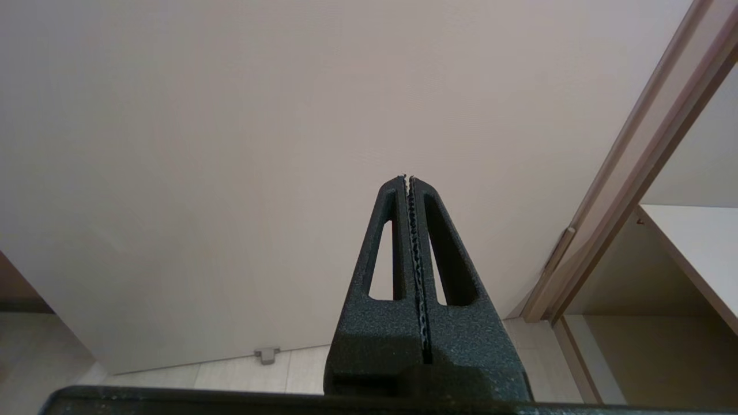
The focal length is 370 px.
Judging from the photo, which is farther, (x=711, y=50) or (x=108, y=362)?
(x=108, y=362)

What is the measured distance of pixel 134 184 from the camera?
411 mm

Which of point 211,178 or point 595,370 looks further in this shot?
point 595,370

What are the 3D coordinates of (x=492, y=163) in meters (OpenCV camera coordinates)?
(0.163, -0.061, 0.498)

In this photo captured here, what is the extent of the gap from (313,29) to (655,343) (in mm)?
908

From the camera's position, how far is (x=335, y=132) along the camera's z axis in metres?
0.42

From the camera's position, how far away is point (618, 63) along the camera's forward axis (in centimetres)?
42.6

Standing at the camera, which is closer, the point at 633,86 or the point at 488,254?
the point at 633,86

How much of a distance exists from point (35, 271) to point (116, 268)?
9.0 cm

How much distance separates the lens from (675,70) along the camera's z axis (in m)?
0.44

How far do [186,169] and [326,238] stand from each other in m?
0.20

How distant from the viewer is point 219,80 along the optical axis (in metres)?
0.35

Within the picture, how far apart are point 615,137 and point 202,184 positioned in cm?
54.2

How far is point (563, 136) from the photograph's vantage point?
489 mm

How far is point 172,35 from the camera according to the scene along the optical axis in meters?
0.32

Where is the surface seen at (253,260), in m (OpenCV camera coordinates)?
(-0.168, 0.075, 0.536)

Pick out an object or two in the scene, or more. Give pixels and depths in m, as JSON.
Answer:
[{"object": "plain door", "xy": [230, 143], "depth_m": 0.400}]

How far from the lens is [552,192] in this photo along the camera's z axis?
56.4cm
